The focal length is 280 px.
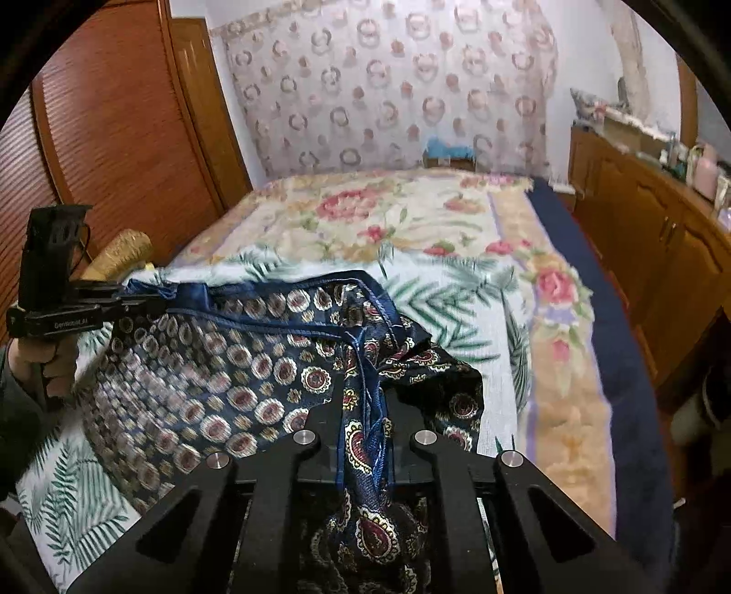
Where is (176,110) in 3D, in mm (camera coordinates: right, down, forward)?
(-813, -883, 796)

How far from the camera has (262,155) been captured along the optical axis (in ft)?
6.30

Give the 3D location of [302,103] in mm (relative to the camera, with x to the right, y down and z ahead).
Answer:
(-426, -1460, 1566)

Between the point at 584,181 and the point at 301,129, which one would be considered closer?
the point at 584,181

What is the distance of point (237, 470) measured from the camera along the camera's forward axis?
0.219 ft

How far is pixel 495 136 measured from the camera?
1.47 m

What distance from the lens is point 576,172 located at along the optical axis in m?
1.31

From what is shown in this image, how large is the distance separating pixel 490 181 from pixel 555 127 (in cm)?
96.1

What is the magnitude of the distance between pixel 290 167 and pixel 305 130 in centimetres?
33.9

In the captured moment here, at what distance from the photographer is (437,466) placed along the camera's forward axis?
0.224 feet

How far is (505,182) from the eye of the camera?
108.1cm

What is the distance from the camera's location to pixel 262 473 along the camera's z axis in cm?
6.5

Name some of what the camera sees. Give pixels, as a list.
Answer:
- wooden wardrobe (114, 137)
- cloth (238, 366)

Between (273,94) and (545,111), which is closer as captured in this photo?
(545,111)

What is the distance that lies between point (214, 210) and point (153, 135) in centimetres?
51.2

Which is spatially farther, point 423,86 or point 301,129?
point 301,129

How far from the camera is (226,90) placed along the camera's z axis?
1478 mm

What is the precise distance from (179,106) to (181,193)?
1.395 ft
